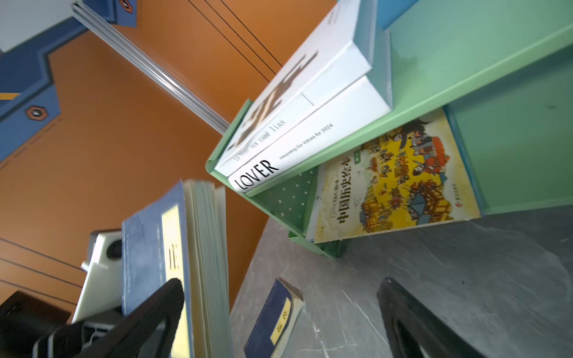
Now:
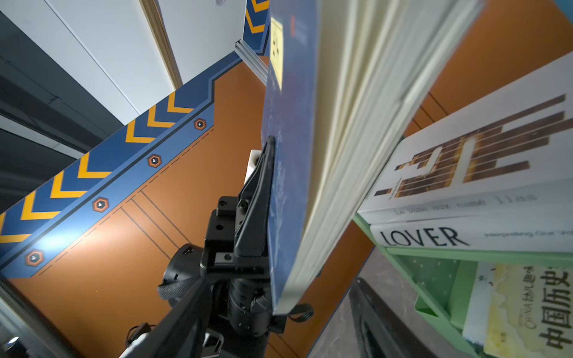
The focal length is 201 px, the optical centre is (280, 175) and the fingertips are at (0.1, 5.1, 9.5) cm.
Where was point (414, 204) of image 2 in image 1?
[241, 148]
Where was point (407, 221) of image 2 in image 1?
[244, 164]
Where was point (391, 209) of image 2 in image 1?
[232, 157]
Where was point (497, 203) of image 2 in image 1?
[273, 131]
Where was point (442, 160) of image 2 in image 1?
[260, 112]
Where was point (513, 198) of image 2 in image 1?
[276, 125]
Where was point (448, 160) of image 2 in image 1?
[262, 110]
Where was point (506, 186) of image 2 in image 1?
[271, 118]
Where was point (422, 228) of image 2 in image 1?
[253, 167]
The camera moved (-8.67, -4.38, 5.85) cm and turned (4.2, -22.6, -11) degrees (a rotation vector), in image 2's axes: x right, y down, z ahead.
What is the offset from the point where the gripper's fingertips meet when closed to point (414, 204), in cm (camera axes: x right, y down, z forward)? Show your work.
Match in image 1: (241, 148)
Lens distortion: small
With the camera's turn undone = (241, 148) rotated by (-4.2, 22.6, 11) degrees = (325, 164)
Disparity in x = 325 - 414 = -89 px
Pixels from centre = 325 - 280 = 45 px
Depth = (focal length × move right - pixels from centre × move ahead) / disparity = (201 × (-8.67) - 45 × 5.85) / (-89) = (-1742.67 - 263.25) / (-89) = -2005.92 / (-89) = 22.5 cm
Right of the camera = (x - centre x) × depth / focal length = (414 - 280) × 22.5 / 201 = 15.0 cm
Down from the camera = (y - centre y) × depth / focal length = (204 - 175) × 22.5 / 201 = 3.2 cm
Offset = (right, down, depth) - fingertips = (15.0, 3.2, 22.5) - (0.1, 5.1, 9.5) = (14.9, -1.9, 13.0) cm
Between the fingers? no
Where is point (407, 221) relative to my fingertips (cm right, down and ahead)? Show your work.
Match in image 1: (244, 164)
Lens distortion: small
With the camera's turn undone = (244, 164) rotated by (-4.2, 22.6, 11) degrees = (325, 180)
Disparity in x = 325 - 407 = -82 px
Pixels from centre = 325 - 280 = 45 px
Depth = (focal length × move right - pixels from centre × move ahead) / disparity = (201 × (-8.67) - 45 × 5.85) / (-82) = (-1742.67 - 263.25) / (-82) = -2005.92 / (-82) = 24.5 cm
Right of the camera ≈ 15.6 cm
Down from the camera ≈ 5.2 cm
Offset = (right, down, depth) - fingertips = (15.6, 5.2, 24.5) - (0.1, 5.1, 9.5) = (15.5, 0.1, 15.0) cm
Between the fingers? no
